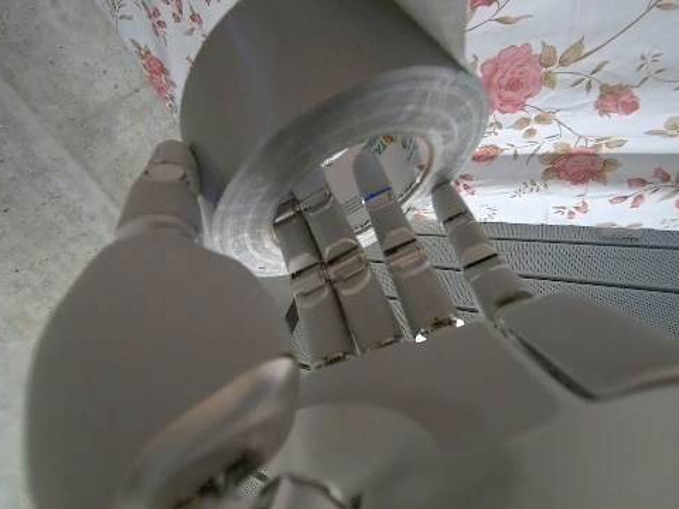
Need depth of the surface at x=13, y=75 from the camera. Use inches.
roughly 24.0 inches
Measure how far the surface at x=676, y=306 and the surface at x=617, y=26 are from each other. Use inches.
roughly 34.5 inches
How far off is the surface at x=13, y=461 from whoever took this picture, in inches?
roughly 23.9 inches
From the camera, how far is the surface at x=676, y=306, in inches?
roughly 34.9 inches
For this image, determine the depth of the surface at x=661, y=259. Use inches.
roughly 34.5 inches
